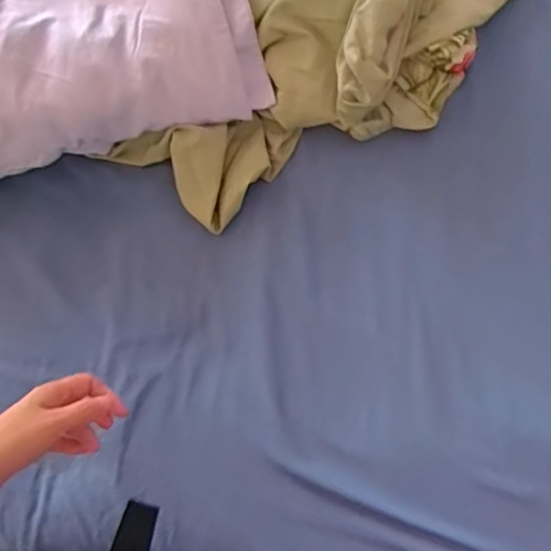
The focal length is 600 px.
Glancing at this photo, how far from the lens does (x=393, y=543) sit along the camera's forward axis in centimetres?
66.9

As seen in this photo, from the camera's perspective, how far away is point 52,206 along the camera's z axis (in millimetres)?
723

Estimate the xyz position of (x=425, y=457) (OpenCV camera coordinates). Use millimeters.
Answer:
(166, 198, 682)

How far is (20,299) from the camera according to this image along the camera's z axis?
718mm

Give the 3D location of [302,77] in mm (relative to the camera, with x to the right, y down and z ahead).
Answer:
(32, -240, 700)

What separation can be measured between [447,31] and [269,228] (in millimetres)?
323

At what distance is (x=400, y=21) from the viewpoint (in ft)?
2.213

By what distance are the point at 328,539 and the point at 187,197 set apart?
0.408m

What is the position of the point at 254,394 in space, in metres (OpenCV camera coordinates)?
(-0.024, 0.133, 0.702)

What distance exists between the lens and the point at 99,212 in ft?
2.393

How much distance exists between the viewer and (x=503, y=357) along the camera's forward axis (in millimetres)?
682

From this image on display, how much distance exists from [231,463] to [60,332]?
24.7 cm

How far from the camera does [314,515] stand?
0.685 metres

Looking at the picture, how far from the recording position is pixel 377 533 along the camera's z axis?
2.213 feet

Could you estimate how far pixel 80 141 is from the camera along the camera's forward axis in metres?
0.689

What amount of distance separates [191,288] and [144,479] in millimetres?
216

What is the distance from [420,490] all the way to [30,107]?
1.947ft

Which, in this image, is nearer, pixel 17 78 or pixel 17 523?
pixel 17 78

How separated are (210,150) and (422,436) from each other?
1.325 feet

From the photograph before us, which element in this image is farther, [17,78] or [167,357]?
[167,357]

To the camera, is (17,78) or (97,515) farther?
(97,515)
